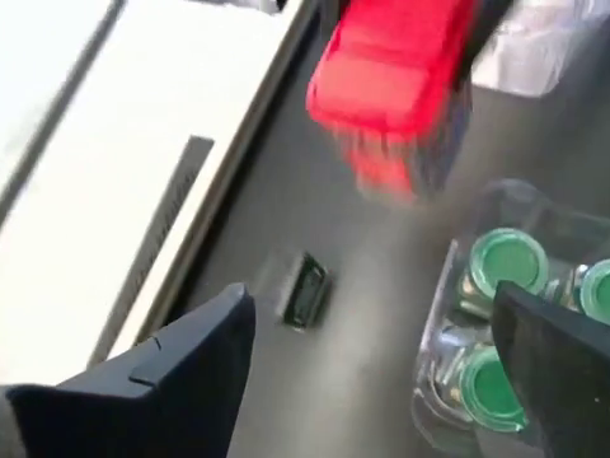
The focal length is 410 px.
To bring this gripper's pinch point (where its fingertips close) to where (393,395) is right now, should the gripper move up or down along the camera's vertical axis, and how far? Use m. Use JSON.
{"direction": "down", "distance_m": 0.116}

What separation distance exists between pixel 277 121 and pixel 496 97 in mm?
219

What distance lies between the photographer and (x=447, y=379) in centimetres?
25.2

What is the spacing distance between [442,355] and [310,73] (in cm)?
32.1

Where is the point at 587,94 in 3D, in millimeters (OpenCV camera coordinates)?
(265, -126, 364)

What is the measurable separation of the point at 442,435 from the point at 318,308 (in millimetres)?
143

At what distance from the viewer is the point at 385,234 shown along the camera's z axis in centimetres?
37.2

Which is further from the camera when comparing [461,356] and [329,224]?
[329,224]

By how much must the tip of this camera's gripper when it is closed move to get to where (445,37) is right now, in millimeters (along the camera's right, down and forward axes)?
(25, -79, 15)

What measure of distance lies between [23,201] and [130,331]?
5.113 feet

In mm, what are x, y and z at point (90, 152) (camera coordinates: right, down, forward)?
(-812, -293, 1624)

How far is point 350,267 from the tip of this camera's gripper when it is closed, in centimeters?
26.4

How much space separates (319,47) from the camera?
0.45 m

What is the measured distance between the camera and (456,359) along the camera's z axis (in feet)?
0.81

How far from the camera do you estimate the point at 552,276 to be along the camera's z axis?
32.4 centimetres

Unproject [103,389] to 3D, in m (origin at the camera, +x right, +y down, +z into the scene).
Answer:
(-0.028, 0.022, 0.058)

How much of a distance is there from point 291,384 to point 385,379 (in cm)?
8.1

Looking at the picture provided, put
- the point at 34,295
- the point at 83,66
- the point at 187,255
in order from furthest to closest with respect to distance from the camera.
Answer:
the point at 83,66
the point at 34,295
the point at 187,255

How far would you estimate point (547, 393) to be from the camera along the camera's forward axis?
3.10 inches

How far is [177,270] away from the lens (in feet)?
1.30

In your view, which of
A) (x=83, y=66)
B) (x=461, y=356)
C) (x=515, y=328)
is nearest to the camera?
(x=515, y=328)

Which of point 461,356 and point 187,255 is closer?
point 461,356

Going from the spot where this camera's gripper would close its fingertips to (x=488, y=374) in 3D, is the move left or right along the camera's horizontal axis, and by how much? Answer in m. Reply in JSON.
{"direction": "right", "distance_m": 0.084}

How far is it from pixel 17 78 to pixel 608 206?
2239mm

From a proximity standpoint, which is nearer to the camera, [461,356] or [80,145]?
[461,356]

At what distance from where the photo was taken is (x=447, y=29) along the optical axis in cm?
12.4

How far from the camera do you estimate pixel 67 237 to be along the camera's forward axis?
5.027ft
